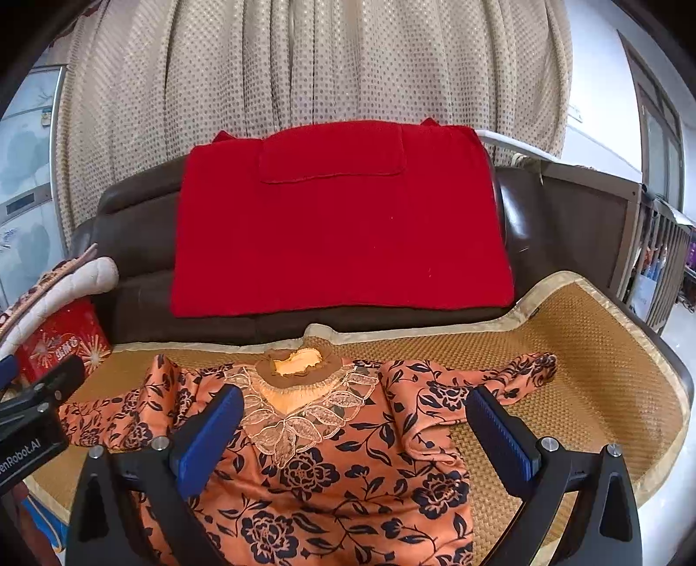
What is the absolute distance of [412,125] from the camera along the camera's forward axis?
0.66m

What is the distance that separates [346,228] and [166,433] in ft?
1.82

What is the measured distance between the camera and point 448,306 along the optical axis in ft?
2.03

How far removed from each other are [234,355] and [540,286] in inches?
29.71

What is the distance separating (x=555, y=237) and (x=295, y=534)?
3.365ft

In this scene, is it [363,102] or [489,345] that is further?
[363,102]

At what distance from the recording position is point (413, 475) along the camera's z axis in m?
0.27

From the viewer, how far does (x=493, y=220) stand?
2.124 feet

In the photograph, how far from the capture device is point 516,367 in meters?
0.37

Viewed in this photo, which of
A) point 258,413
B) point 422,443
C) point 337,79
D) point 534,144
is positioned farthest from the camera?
point 534,144

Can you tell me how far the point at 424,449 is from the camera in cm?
28.0

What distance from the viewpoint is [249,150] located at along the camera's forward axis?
0.63 m

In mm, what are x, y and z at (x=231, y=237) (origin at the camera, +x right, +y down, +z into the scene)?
(-303, -166, 606)

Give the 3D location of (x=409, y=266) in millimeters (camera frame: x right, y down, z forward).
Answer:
(127, -89, 618)

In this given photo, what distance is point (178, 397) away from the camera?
0.38m

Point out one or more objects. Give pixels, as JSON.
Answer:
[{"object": "crib rail", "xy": [653, 261]}]

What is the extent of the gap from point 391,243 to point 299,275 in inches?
8.88
